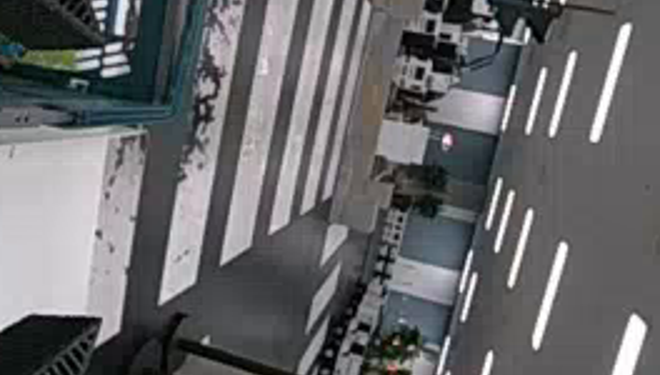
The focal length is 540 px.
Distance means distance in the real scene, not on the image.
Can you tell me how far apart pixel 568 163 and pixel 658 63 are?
2.283 meters

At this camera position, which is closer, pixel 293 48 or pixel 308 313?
pixel 293 48

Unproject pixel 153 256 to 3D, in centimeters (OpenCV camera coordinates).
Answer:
(-79.3, 30.8, 238.5)

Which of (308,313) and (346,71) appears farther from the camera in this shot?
(308,313)

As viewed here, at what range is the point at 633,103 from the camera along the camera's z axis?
506.8 cm

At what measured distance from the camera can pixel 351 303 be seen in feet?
38.808

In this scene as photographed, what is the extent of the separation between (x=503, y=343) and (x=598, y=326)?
3.484m

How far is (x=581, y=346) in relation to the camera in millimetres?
4875

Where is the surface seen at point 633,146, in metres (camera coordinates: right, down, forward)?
(2.591, -0.356, 4.809)

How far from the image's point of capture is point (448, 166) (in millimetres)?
14257

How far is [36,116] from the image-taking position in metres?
0.268

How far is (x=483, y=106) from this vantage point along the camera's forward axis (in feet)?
45.995

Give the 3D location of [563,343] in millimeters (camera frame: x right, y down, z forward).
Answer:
(2220, 1495, 5338)

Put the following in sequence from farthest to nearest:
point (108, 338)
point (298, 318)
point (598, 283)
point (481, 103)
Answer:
point (481, 103) > point (298, 318) > point (598, 283) > point (108, 338)

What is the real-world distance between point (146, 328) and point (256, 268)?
1613 mm

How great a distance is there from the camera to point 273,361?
18.046 feet

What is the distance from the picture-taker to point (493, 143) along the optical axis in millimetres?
14046

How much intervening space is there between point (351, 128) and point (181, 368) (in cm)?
418.7

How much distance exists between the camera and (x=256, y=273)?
4.098 metres

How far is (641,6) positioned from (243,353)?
199.07 inches

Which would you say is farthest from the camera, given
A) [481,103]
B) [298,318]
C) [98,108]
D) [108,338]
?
[481,103]

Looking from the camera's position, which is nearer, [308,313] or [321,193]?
[321,193]

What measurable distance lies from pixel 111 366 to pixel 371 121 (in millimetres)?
5755
